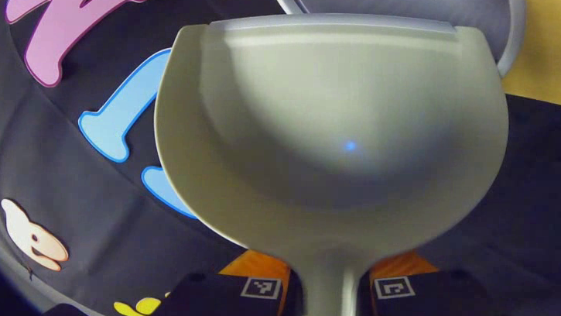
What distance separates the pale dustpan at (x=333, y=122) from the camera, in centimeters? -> 14.6 centimeters
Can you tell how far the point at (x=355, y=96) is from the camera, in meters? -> 0.138 meters
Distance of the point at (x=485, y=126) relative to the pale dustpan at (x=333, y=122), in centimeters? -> 9.3 centimeters
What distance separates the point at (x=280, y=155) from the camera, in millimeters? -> 158 millimeters
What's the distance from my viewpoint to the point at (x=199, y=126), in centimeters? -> 15.3 centimeters
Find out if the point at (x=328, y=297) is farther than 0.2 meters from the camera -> no
